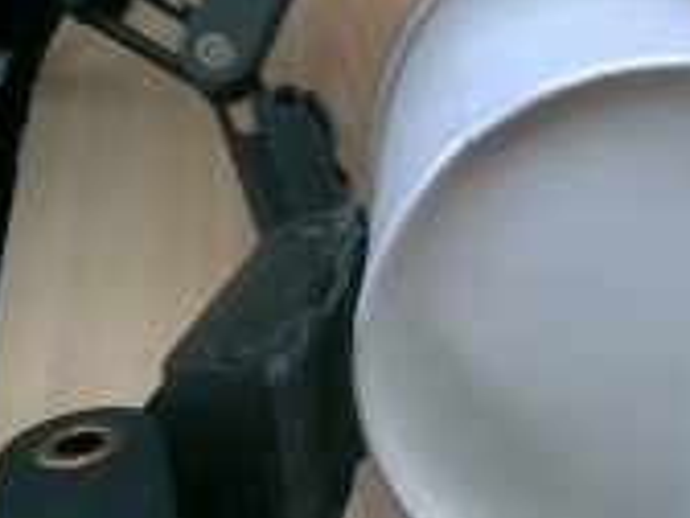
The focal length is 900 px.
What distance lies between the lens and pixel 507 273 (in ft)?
0.25

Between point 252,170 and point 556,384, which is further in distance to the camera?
point 252,170

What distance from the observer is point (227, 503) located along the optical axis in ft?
0.24

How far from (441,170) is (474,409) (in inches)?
0.87

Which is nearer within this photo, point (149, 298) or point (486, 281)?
point (486, 281)

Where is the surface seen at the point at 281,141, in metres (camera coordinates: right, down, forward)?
(-0.009, -0.017, 0.135)

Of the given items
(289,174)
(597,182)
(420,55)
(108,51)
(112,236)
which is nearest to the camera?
(597,182)

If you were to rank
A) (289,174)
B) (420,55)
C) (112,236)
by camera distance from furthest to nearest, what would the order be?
(112,236) > (289,174) > (420,55)

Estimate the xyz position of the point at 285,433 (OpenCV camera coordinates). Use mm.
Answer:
(-4, 13, 72)

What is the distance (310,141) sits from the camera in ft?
0.44

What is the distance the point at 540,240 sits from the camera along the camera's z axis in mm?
74

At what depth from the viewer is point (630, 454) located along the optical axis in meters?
0.08

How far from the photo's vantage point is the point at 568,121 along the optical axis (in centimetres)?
6.9

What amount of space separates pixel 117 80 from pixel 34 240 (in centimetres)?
7.6

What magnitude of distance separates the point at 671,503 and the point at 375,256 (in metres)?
0.04

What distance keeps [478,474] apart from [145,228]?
9.92 inches

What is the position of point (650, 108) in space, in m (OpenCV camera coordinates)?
(0.024, -0.012, 0.068)

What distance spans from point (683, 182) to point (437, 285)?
0.02 meters

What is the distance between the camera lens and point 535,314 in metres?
0.08

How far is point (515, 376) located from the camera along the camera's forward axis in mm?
78

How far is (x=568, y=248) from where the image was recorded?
0.240ft

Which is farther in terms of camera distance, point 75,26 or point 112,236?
point 75,26
